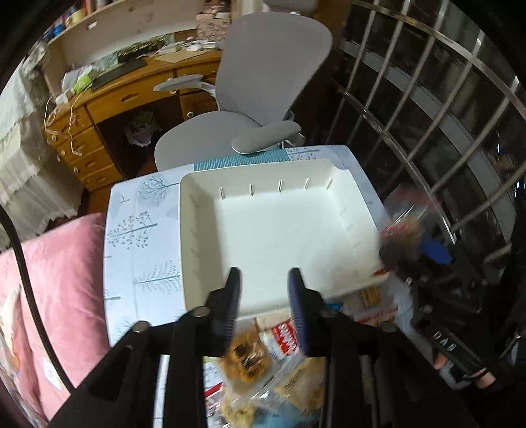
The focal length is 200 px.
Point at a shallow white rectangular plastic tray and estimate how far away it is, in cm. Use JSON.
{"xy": [265, 220], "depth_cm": 39.6}
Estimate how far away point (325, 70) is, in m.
0.600
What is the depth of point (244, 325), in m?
0.284
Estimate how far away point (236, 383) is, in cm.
21.6
